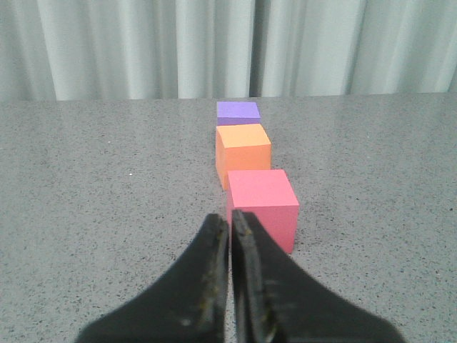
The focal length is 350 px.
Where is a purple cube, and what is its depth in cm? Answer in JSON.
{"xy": [232, 112], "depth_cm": 50.1}
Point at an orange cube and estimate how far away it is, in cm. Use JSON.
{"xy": [243, 146], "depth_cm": 40.9}
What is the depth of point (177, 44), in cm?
66.5
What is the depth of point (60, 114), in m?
0.617
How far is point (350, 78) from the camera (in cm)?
76.5
